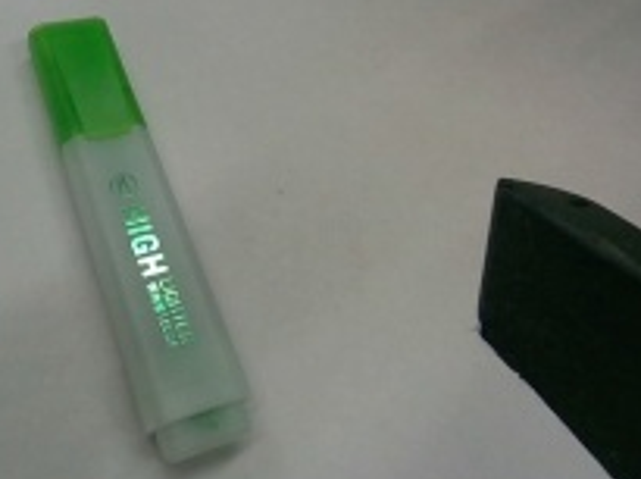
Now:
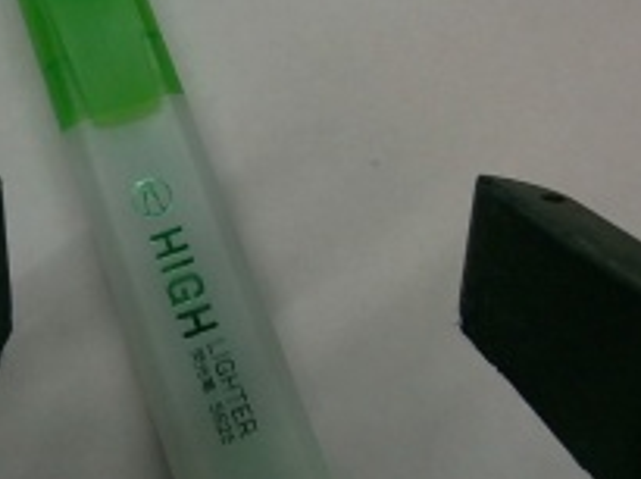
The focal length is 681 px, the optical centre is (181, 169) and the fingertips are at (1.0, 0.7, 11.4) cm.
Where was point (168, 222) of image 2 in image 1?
[136, 203]
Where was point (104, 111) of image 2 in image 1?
[93, 129]
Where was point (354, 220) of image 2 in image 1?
[268, 229]
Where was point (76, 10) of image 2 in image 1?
[77, 68]
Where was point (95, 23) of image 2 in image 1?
[89, 77]
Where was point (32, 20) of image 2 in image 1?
[44, 74]
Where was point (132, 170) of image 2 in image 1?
[111, 167]
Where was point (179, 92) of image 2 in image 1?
[144, 126]
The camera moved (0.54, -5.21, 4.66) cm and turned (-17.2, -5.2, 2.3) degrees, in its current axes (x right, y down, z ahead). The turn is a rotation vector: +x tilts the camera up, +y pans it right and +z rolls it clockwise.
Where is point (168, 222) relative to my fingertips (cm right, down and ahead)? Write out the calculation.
Same point in image 1: (136, 203)
Lens distortion: small
Without the rotation = (136, 203) rotated by (17.2, 5.2, -2.3) degrees = (195, -4)
Parallax in y = -4 - 222 = -226 px
Pixels from centre = -4 - 169 = -173 px
Depth = (focal length * move down - pixels from centre * move ahead) / parallax = (681 * (-5.21) - (-173) * 4.66) / (-226) = (-3548.01 - (-806.18)) / (-226) = -2741.83 / (-226) = 12.1 cm
Right of the camera = (x - centre x) * depth / focal length = (168 - 181) * 12.1 / 681 = -0.2 cm
Down from the camera = (y - centre y) * depth / focal length = (222 - 169) * 12.1 / 681 = 0.9 cm
From the fingertips = (right, down, depth) - fingertips = (-0.2, 0.9, 12.1) - (1.0, 0.7, 11.4) = (-1.2, 0.2, 0.7) cm
Is that point where the fingertips would close? maybe
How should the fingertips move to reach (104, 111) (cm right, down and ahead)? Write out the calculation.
Same point in image 1: (93, 129)
Lens distortion: small
Without the rotation = (93, 129) rotated by (17.2, 5.2, -2.3) degrees = (146, -83)
Parallax in y = -83 - 111 = -194 px
Pixels from centre = -83 - 169 = -252 px
Depth = (focal length * move down - pixels from centre * move ahead) / parallax = (681 * (-5.21) - (-252) * 4.66) / (-194) = (-3548.01 - (-1174.32)) / (-194) = -2373.69 / (-194) = 12.2 cm
Right of the camera = (x - centre x) * depth / focal length = (104 - 181) * 12.2 / 681 = -1.4 cm
Down from the camera = (y - centre y) * depth / focal length = (111 - 169) * 12.2 / 681 = -1.0 cm
From the fingertips = (right, down, depth) - fingertips = (-1.4, -1.0, 12.2) - (1.0, 0.7, 11.4) = (-2.4, -1.7, 0.8) cm
Is that point where the fingertips would close? maybe
